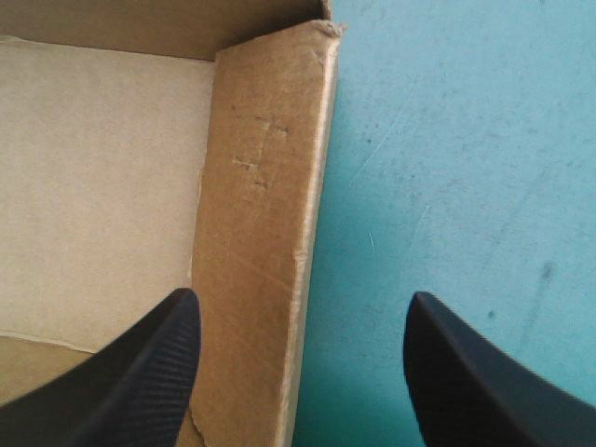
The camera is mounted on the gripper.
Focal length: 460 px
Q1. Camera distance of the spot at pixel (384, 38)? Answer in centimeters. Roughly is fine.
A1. 26

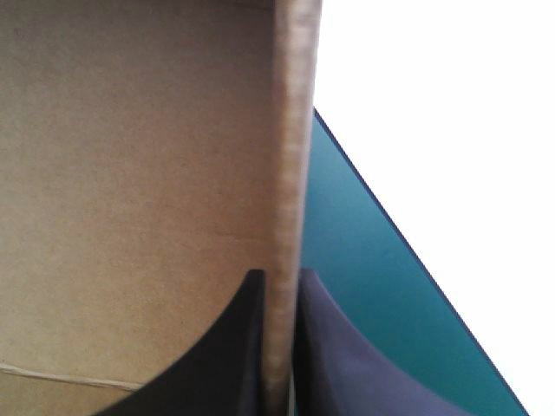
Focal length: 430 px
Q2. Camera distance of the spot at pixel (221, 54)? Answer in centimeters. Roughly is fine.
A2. 16

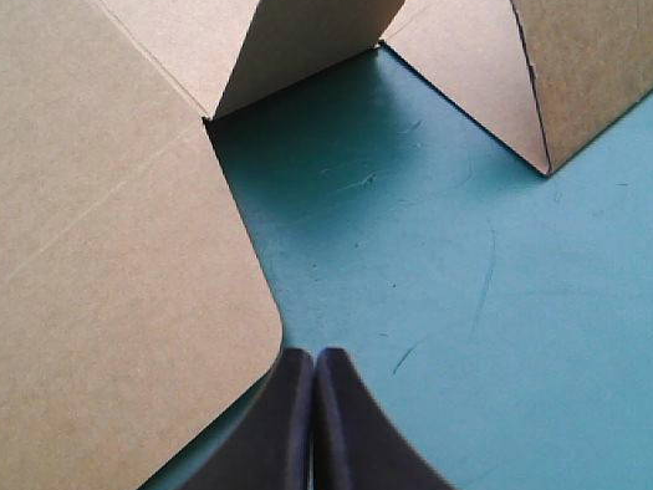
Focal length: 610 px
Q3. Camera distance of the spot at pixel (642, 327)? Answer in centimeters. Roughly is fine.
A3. 23

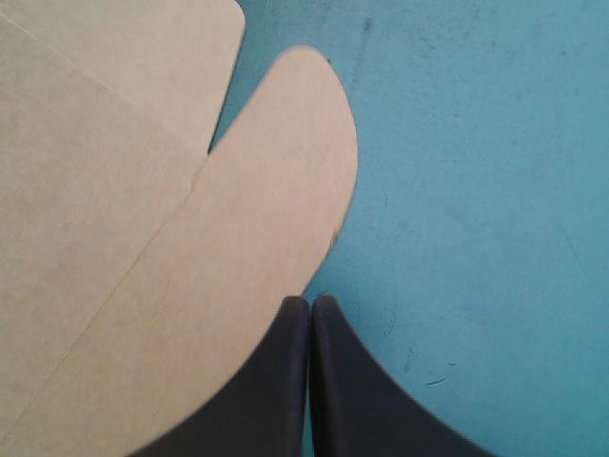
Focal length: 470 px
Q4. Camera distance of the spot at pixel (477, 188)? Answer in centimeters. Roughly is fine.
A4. 30

